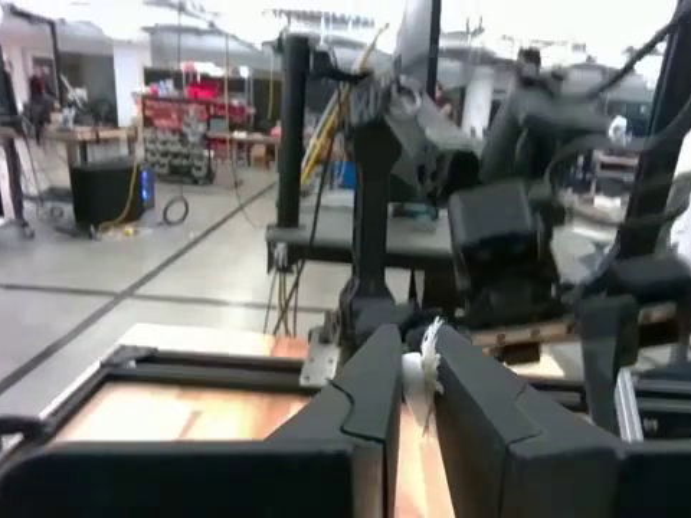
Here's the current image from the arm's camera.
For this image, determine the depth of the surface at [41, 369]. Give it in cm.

221.0 centimetres

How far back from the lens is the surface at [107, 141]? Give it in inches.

187.7 inches

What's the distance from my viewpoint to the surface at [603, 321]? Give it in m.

0.234 metres

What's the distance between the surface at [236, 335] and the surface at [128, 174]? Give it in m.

4.075 metres

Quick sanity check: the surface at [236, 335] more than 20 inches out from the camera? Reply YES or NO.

YES

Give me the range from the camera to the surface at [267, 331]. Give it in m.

2.711 metres

